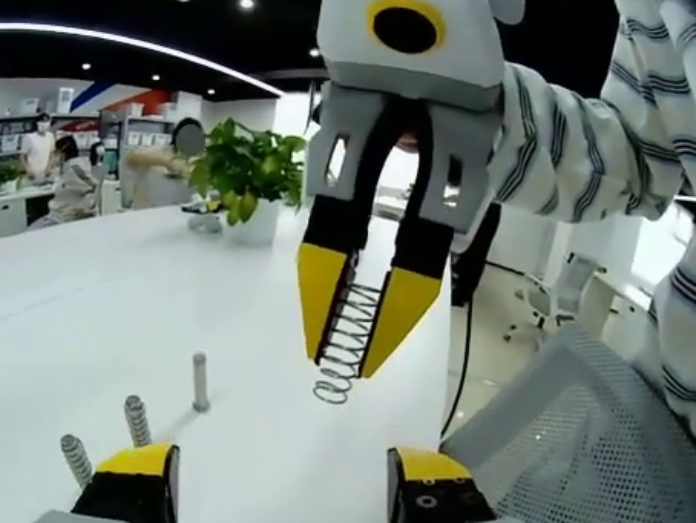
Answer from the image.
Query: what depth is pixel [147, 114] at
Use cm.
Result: 485.7 centimetres
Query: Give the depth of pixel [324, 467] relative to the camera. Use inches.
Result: 8.7 inches
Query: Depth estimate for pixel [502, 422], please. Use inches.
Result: 9.2 inches
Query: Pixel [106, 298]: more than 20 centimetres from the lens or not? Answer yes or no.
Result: yes
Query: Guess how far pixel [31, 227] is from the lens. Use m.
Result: 1.586 metres
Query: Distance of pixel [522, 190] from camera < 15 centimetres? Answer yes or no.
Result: no
